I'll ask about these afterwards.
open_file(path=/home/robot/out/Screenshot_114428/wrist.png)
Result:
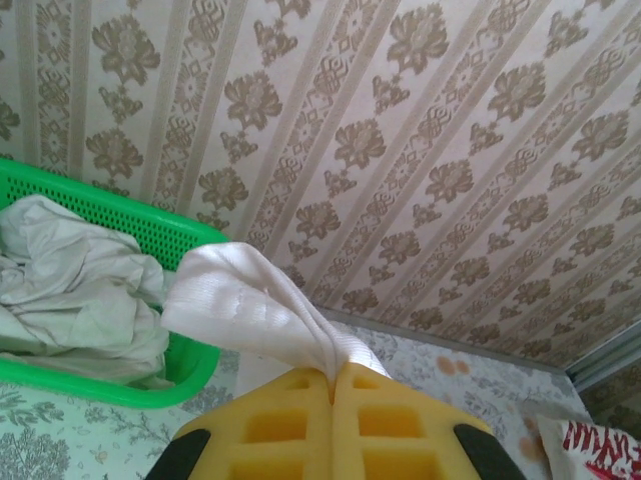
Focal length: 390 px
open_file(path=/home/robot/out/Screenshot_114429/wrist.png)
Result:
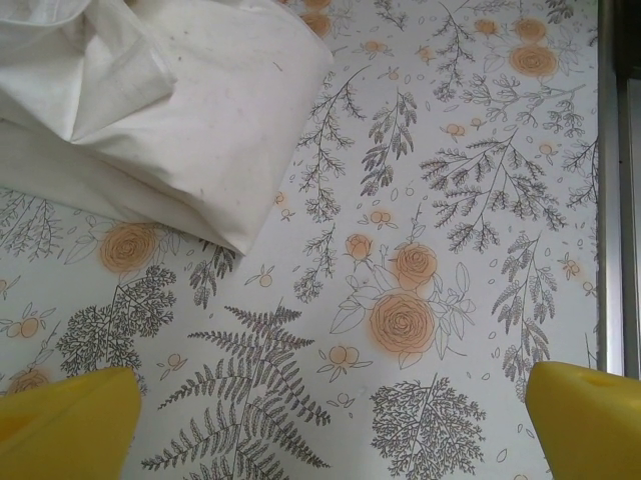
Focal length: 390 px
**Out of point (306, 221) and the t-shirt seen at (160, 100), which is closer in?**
The t-shirt seen at (160, 100)

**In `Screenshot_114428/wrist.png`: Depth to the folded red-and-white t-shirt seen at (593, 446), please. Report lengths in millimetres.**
Approx. 602 mm

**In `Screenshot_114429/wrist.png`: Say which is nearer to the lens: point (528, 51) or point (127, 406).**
Point (127, 406)

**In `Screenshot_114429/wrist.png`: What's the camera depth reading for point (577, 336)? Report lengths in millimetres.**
Approx. 229 mm

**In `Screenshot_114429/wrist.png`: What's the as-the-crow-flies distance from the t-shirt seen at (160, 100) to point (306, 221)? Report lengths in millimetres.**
Approx. 118 mm

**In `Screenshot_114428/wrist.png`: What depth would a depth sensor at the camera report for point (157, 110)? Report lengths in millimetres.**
Approx. 460 mm

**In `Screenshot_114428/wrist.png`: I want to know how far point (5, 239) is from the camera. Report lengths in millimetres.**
Approx. 480 mm

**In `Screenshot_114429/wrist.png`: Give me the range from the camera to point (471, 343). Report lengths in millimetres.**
Approx. 231 mm

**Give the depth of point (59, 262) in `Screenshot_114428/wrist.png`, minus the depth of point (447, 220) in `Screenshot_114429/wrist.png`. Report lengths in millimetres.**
195 mm

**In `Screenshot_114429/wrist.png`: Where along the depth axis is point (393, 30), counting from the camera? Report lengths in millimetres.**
Approx. 358 mm

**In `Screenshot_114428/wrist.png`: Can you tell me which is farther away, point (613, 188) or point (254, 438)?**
Point (613, 188)

